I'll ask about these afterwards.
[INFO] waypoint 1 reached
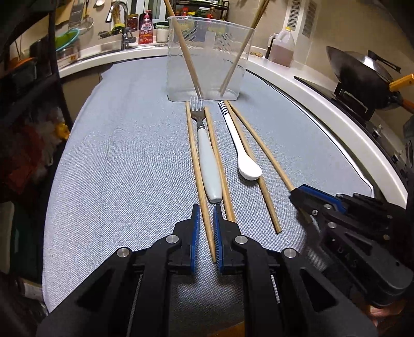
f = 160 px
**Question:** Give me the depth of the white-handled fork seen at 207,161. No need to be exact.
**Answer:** 16 centimetres

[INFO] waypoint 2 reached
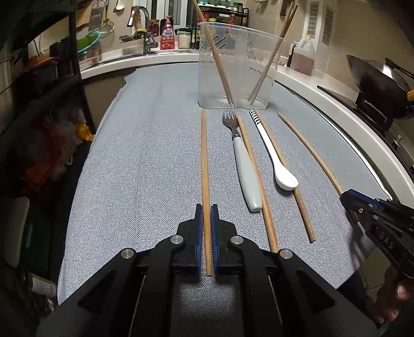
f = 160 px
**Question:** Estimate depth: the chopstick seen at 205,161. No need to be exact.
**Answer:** 17 centimetres

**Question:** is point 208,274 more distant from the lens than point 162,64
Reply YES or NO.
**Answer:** NO

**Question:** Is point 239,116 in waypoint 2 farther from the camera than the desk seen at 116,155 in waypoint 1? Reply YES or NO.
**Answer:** YES

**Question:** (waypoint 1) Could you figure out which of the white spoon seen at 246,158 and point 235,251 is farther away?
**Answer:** The white spoon seen at 246,158

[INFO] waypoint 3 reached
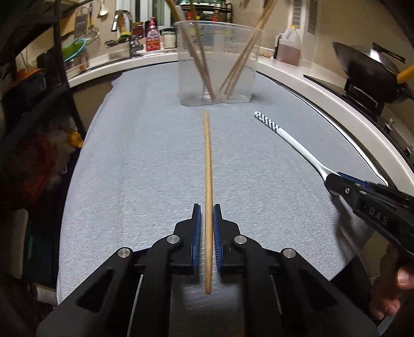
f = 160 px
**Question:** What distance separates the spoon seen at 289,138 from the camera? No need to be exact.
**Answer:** 20 centimetres

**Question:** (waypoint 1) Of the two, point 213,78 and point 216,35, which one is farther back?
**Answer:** Point 213,78

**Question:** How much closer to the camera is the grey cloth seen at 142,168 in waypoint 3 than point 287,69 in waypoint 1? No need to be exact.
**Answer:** 44 centimetres

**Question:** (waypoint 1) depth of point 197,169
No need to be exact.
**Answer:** 16 centimetres

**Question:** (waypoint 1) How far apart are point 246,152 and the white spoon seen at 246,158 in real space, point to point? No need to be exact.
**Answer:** 2 centimetres

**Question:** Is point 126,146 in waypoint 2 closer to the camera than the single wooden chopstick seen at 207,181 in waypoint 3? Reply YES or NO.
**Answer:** NO

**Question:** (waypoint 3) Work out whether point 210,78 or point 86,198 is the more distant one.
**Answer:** Point 210,78

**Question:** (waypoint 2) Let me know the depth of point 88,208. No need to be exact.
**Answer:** 12 centimetres

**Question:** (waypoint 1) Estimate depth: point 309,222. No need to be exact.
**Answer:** 13 centimetres

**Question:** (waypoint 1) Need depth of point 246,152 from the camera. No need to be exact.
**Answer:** 19 centimetres

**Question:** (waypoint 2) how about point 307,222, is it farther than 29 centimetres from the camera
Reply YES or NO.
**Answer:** NO

